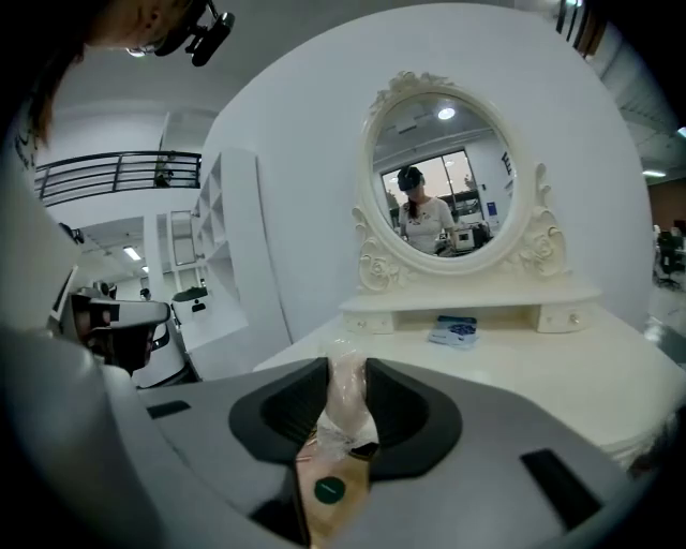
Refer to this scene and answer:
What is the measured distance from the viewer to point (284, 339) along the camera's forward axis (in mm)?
1034

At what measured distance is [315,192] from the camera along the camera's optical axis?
68.5 cm

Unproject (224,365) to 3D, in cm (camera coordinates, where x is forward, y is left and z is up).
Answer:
(69.8, 64.9, -46.1)

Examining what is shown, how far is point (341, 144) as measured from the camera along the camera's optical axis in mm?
556

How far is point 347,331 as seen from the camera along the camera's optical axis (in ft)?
1.772

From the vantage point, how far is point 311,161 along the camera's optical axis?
660mm

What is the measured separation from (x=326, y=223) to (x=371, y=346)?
53.1 cm

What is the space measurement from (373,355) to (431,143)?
0.661m

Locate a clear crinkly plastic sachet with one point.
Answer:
(345, 405)

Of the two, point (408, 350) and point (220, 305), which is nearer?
point (408, 350)

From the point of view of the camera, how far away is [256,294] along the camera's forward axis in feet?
2.977

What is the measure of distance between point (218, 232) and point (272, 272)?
0.524 metres

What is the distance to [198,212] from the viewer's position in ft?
4.140

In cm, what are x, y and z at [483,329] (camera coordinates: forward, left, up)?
(33.7, -36.3, -13.1)

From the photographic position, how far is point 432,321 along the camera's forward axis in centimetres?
46.5

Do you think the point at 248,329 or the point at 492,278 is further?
the point at 248,329

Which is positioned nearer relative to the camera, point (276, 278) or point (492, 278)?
point (492, 278)

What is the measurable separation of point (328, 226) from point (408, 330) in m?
0.520
